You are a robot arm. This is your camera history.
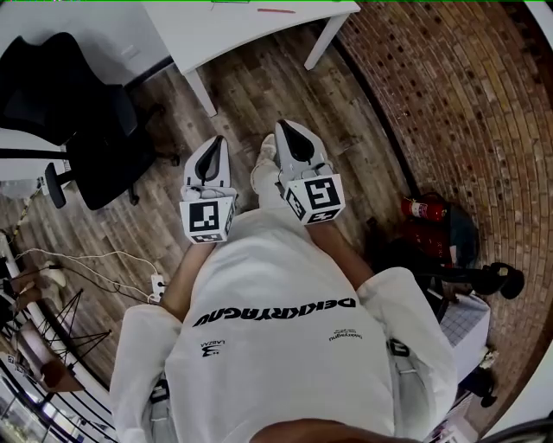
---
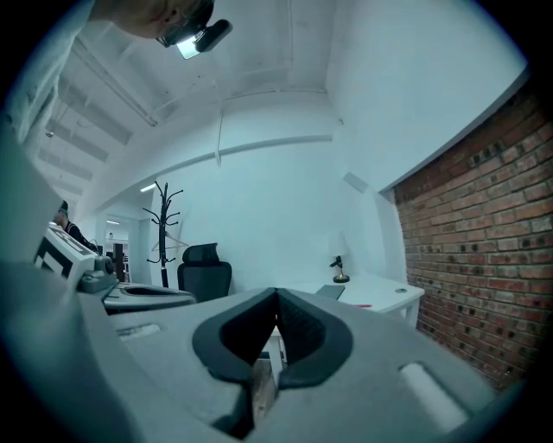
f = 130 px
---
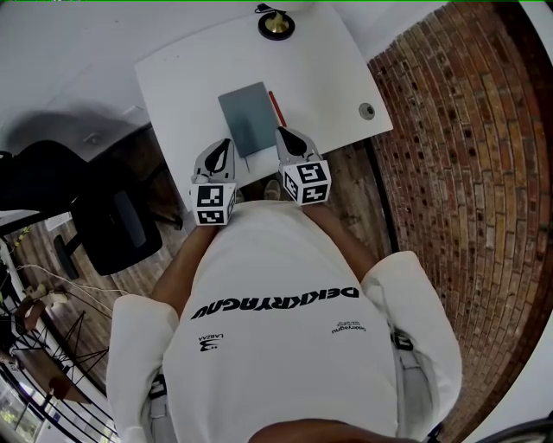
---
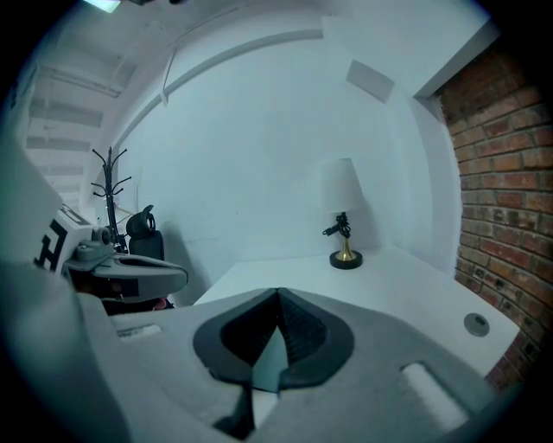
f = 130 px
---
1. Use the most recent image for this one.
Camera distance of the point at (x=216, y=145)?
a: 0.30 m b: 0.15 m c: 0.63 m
c
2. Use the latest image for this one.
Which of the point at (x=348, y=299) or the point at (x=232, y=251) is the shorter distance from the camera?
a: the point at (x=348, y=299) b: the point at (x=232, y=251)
a
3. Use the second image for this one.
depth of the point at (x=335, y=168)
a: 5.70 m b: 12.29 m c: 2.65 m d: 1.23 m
d
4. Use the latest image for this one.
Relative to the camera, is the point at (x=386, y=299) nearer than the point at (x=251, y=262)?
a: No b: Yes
b
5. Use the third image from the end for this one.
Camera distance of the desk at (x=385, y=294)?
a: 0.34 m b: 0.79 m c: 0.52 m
c
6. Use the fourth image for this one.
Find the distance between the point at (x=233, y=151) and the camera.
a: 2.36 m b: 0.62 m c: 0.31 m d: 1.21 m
b
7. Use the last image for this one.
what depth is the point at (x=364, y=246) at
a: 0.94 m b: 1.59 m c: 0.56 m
c
